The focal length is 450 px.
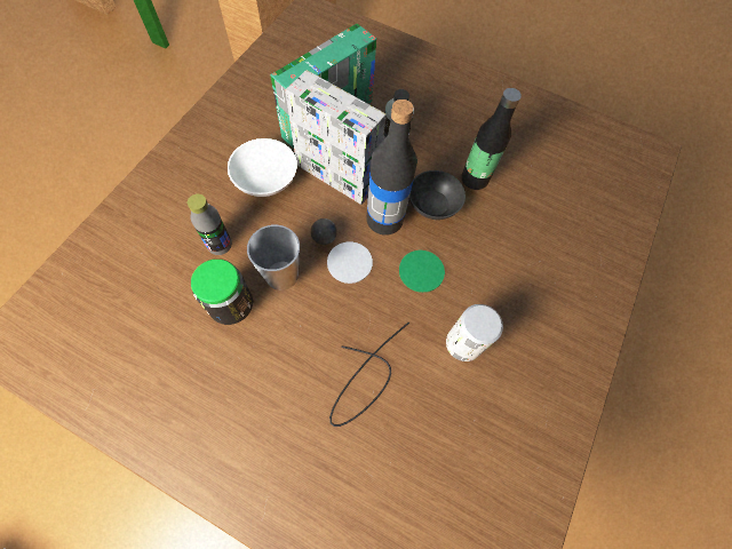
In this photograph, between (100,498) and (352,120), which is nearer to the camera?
(352,120)

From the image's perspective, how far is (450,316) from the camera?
825 millimetres

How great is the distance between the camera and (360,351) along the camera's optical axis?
78.7 cm

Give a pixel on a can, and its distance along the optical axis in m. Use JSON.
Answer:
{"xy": [474, 332], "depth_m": 0.686}

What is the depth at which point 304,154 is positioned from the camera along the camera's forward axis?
2.934 ft

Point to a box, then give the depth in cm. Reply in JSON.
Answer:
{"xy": [334, 134], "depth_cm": 77.8}

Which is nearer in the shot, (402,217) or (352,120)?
(352,120)

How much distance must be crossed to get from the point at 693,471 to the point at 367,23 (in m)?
1.846

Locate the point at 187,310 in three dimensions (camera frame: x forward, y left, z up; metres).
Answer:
(0.806, 0.324, -0.065)

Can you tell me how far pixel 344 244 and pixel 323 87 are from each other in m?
0.285

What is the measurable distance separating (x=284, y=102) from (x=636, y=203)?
2.491 ft

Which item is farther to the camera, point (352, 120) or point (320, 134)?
point (320, 134)

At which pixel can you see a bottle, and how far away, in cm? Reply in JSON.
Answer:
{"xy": [391, 173], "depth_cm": 71.3}

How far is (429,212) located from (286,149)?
0.322 meters

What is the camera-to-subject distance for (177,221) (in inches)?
34.66

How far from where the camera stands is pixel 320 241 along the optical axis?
842 millimetres

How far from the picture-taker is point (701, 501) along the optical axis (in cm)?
156.1

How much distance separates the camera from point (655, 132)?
225.5 centimetres

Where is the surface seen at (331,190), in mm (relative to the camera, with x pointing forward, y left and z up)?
(927, 73, 175)

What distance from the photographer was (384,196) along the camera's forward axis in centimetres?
76.8
